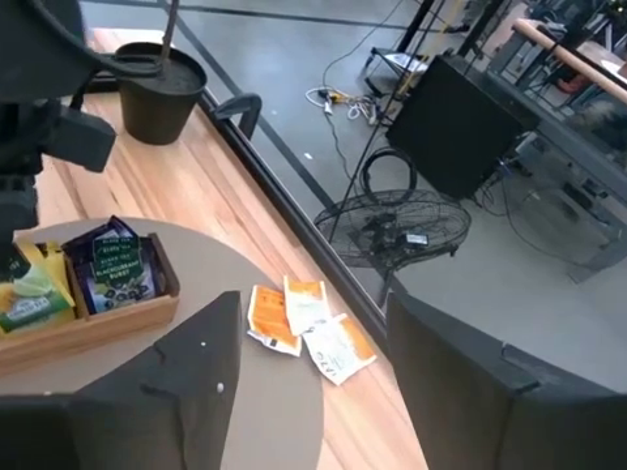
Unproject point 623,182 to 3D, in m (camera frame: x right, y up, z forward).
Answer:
(1.612, 0.275, 2.335)

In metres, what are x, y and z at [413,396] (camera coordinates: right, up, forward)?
(0.021, -0.035, 0.092)

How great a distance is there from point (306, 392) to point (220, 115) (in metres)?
0.434

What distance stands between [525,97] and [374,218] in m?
1.596

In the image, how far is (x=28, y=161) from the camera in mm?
274

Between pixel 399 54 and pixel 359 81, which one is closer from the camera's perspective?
pixel 359 81

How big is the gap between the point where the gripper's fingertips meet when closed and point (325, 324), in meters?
0.403

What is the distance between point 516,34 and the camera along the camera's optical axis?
246.6 centimetres

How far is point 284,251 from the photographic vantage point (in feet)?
1.830

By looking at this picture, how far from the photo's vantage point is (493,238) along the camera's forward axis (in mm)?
2438

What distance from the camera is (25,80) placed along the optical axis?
19.9 cm

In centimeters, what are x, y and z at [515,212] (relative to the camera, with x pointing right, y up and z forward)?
(124.7, 14.1, 273.6)

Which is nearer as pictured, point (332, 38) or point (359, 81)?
point (359, 81)

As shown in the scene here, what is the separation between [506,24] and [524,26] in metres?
0.464

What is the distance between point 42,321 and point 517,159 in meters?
3.123

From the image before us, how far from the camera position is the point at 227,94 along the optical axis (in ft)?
7.745

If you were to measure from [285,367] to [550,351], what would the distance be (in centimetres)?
196.9

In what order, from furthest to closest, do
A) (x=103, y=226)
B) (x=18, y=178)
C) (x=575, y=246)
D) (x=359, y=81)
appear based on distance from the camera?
(x=359, y=81) > (x=575, y=246) > (x=103, y=226) > (x=18, y=178)

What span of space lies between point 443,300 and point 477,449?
77.32 inches

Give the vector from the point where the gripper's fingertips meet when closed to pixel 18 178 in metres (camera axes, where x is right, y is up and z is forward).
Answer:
(-0.197, 0.057, 0.155)

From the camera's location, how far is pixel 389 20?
402.5cm

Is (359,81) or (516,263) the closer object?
(516,263)

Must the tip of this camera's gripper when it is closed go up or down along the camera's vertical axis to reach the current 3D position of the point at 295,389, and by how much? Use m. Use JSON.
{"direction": "down", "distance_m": 0.141}

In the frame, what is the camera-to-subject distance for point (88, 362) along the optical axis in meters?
0.367

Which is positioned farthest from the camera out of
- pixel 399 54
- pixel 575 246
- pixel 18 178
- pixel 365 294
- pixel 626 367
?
pixel 399 54

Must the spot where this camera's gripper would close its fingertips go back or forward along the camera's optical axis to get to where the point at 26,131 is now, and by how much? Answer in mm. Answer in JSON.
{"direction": "forward", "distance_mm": 154}

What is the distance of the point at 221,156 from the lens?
2.069ft
